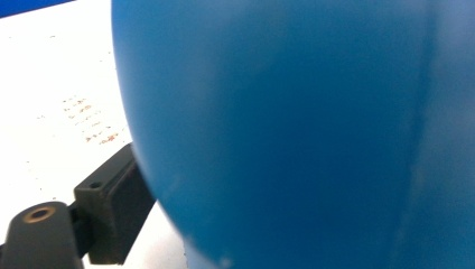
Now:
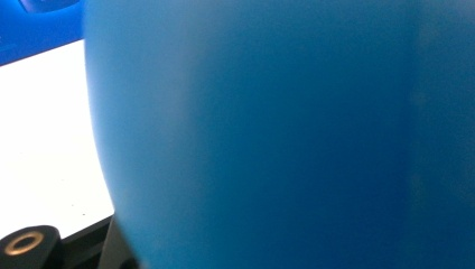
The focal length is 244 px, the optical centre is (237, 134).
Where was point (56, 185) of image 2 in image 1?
[20, 167]
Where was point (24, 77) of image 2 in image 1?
out of view
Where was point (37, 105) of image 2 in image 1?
out of view
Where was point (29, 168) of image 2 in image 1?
out of view
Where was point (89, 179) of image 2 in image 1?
[58, 162]
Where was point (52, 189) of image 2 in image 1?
[15, 172]
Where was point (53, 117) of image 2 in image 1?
[12, 93]
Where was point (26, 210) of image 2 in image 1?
out of view
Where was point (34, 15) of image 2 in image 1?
out of view
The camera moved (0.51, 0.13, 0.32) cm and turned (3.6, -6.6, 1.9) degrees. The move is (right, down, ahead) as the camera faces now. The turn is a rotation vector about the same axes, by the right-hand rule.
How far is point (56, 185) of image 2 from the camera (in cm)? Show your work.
Match in image 1: (20, 167)
Lens distortion: small
With the camera's turn undone = (20, 167) rotated by (-3.6, 6.6, -1.9) degrees = (65, 185)
Shift in x = 65 - 56 = 9 px, too small to triangulate
Estimated depth ~ 18.9 cm
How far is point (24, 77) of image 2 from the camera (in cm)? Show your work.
Match in image 1: out of view, so can't triangulate
Estimated depth ~ 29.3 cm
